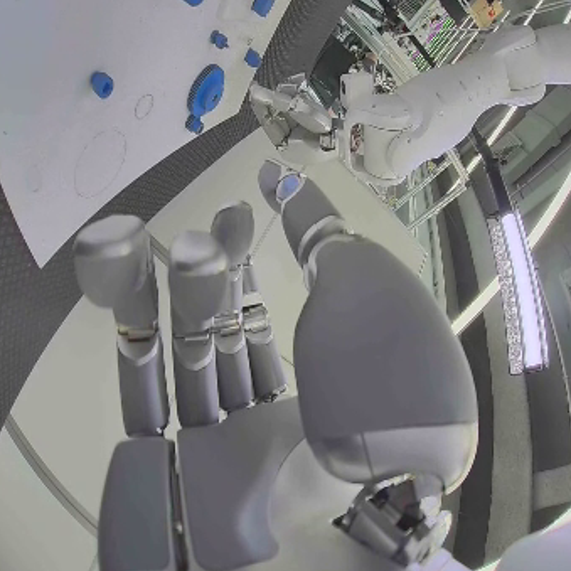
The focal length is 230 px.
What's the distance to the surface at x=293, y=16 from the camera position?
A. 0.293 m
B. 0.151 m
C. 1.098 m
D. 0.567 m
A.
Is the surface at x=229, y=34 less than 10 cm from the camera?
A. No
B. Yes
A.
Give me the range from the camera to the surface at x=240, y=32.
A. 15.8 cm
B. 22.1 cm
B.
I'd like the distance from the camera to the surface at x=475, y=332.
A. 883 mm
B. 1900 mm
B.
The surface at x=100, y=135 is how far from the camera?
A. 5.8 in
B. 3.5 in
A.
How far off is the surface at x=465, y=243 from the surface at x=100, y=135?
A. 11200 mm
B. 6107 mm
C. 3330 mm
C.
